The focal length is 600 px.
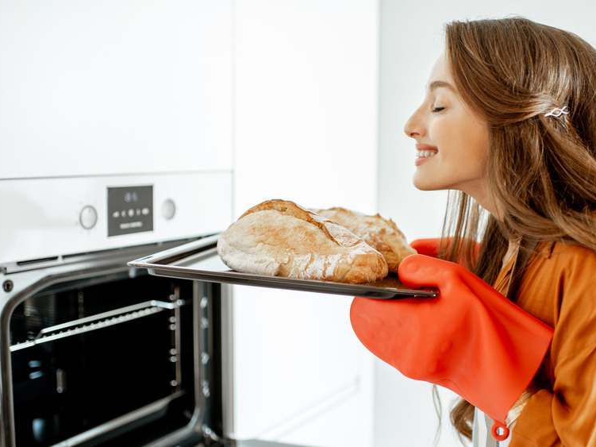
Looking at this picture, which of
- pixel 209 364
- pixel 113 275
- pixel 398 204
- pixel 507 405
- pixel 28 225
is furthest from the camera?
pixel 398 204

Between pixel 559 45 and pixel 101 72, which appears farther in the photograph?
pixel 101 72

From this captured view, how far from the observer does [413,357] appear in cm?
75

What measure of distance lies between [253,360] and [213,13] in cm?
80

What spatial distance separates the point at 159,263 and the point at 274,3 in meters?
0.84

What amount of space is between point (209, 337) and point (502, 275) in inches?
29.6

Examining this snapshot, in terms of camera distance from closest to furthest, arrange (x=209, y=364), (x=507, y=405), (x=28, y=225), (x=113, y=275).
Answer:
(x=507, y=405), (x=28, y=225), (x=113, y=275), (x=209, y=364)

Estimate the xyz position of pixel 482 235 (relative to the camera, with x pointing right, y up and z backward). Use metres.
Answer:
(0.33, -0.02, -1.06)

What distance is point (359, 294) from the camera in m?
0.71

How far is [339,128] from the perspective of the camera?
1783mm

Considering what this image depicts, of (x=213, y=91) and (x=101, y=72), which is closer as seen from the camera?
(x=101, y=72)

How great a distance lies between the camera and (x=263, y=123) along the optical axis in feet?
4.75

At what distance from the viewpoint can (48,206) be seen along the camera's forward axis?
3.38 feet

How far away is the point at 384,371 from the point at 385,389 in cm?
7

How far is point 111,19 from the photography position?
1099mm

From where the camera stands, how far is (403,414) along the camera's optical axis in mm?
2189

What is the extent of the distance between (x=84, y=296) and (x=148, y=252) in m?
0.17

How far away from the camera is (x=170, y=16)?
120cm

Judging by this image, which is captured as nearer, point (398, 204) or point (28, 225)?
point (28, 225)

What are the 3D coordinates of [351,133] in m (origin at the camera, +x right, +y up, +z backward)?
(0.17, 0.28, -1.86)

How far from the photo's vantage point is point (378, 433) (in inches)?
88.2

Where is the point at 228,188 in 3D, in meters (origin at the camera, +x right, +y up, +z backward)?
(-0.15, 0.08, -1.36)

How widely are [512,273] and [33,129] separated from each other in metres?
0.78
